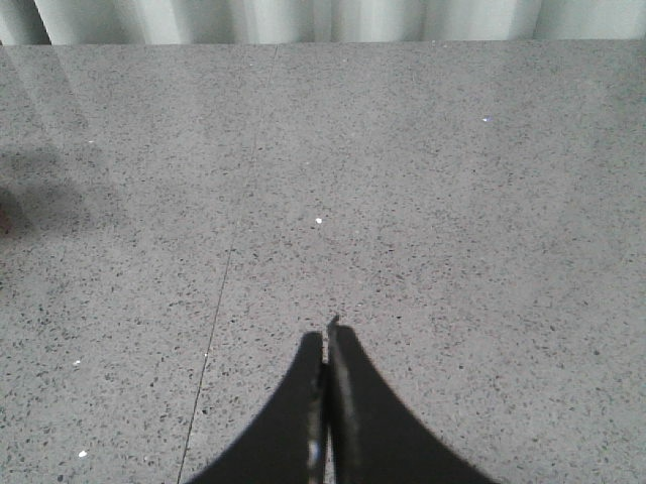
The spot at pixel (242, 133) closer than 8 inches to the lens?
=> no
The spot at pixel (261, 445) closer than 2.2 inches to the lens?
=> no
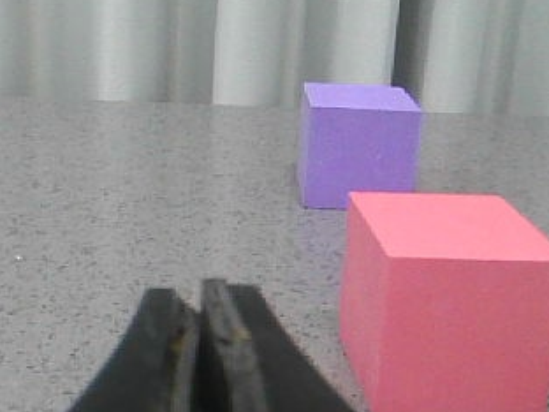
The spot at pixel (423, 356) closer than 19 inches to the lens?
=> yes
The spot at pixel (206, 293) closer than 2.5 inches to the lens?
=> no
